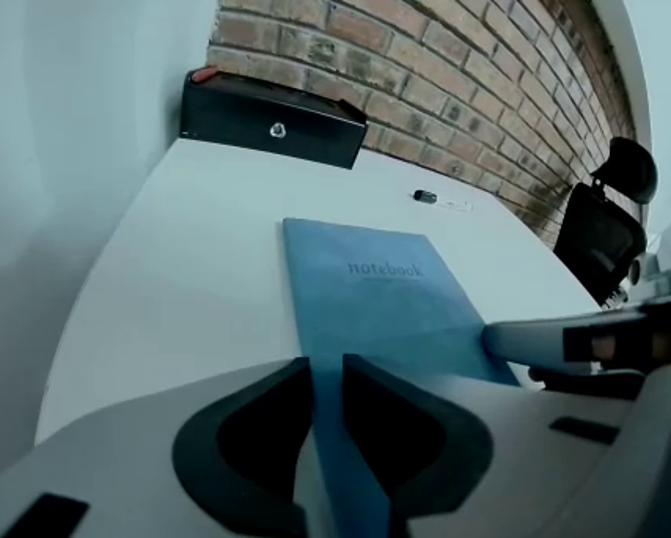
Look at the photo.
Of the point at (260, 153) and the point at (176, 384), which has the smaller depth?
The point at (176, 384).
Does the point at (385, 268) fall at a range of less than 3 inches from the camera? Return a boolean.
False
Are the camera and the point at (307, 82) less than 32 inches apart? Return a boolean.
True
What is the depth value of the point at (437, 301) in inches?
About 7 inches.
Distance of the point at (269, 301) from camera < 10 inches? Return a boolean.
True
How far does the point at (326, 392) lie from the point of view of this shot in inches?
About 5 inches.
